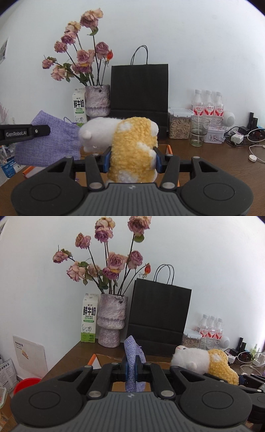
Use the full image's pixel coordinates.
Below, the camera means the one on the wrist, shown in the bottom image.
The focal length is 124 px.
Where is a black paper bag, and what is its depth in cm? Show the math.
Location: (157, 319)
Edge pixels: (151, 355), (163, 283)
Span in the image = √((163 - 151)² + (355 - 283)²) = 73 px
Actual span ≈ 33.0 cm
Depth = focal length × actual span / span in the image = 124 × 33.0 / 73 = 56.1 cm
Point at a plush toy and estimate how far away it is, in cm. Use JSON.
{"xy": [198, 362], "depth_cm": 16.7}
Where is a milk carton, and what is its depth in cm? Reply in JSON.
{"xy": [88, 319], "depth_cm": 55.6}
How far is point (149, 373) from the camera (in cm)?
9.5
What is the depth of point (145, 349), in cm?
56.0
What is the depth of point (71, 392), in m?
0.055
